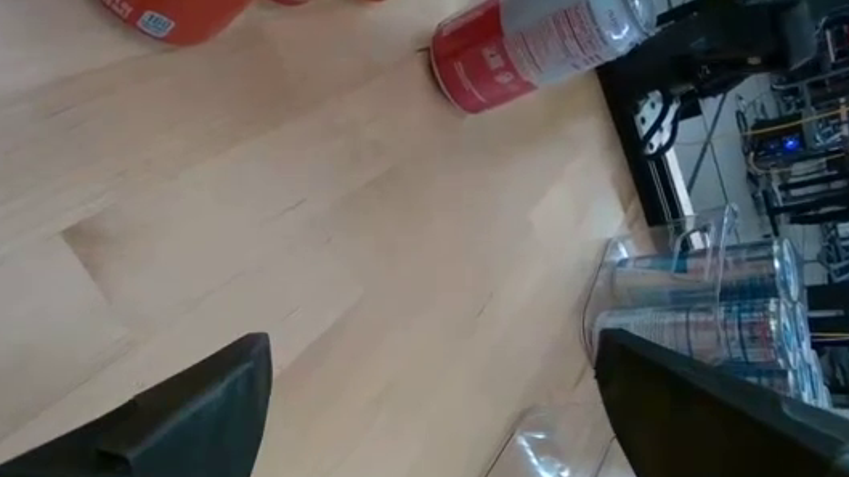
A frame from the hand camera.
To get the tool pointing straight at the can at (543, 31), which way do I go and by how much?
A) 8 cm to the right, 8 cm down B) 8 cm to the right, 8 cm up C) 8 cm to the left, 8 cm up D) 8 cm to the left, 8 cm down
=> B
What's the along-axis gap between the gripper tips and the can at (543, 31)?
A) 55 cm B) 35 cm C) 23 cm
=> C
